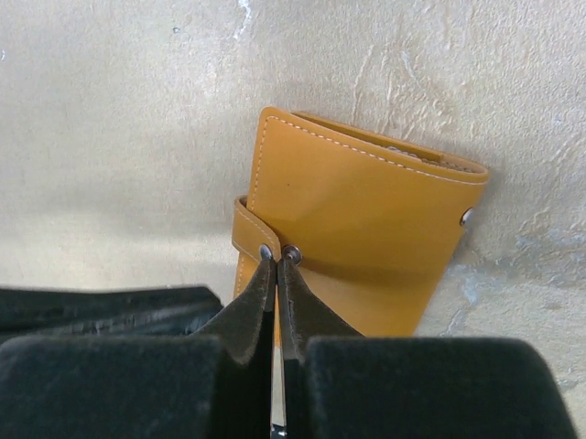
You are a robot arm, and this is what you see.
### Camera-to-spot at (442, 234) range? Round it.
0.13 m.

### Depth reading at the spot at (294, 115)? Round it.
0.14 m.

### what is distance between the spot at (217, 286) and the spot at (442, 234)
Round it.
0.12 m.

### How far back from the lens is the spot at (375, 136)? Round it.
0.14 m.

